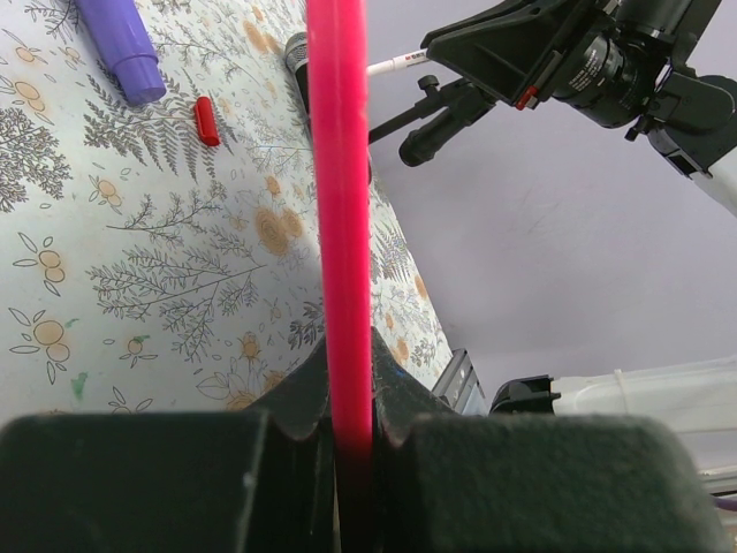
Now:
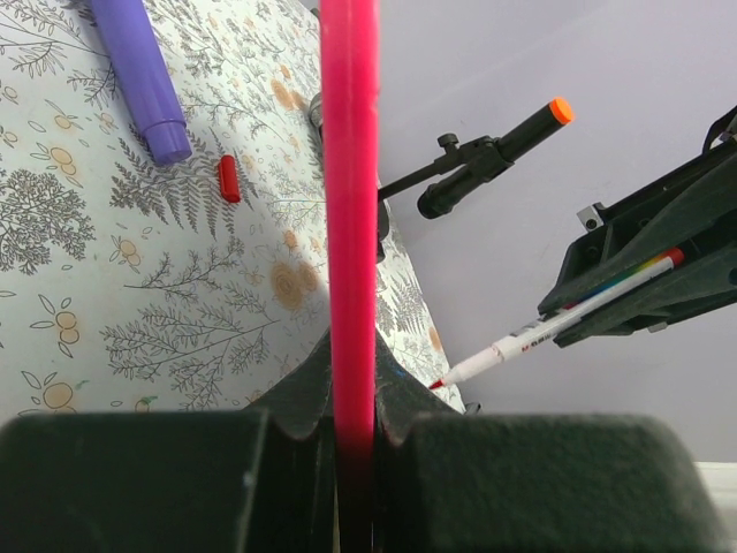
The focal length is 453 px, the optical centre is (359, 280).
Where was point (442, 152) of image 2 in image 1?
[423, 95]
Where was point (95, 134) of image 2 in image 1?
[61, 69]
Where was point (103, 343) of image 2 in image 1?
[89, 283]
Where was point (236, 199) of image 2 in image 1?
[215, 143]
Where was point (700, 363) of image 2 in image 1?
[676, 299]
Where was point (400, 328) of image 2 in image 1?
[386, 276]
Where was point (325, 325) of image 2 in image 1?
[312, 271]
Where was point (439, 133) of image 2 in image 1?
[419, 74]
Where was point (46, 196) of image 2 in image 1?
[16, 132]
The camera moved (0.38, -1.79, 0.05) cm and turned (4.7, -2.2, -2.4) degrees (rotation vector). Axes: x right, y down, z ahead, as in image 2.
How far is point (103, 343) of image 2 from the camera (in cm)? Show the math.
Same point in image 1: (89, 283)
Lens distortion: small
With the camera's turn undone = (89, 283) rotated by (-4.7, 2.2, 2.4) degrees = (111, 309)
Parallax in y = 309 - 343 = -34 px
Pixels from centre = 309 - 280 = 29 px
Depth = (focal length * move down - pixels from centre * move ahead) / parallax = (453 * (-1.79) - 29 * 0.05) / (-34) = (-810.87 - 1.45) / (-34) = -812.32 / (-34) = 23.9 cm
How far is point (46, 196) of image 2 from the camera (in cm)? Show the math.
Same point in image 1: (16, 132)
Lens distortion: small
With the camera's turn undone = (16, 132) rotated by (-4.7, 2.2, 2.4) degrees = (56, 162)
Parallax in y = 162 - 196 = -34 px
Pixels from centre = 162 - 280 = -118 px
Depth = (focal length * move down - pixels from centre * move ahead) / parallax = (453 * (-1.79) - (-118) * 0.05) / (-34) = (-810.87 - (-5.9)) / (-34) = -804.97 / (-34) = 23.7 cm
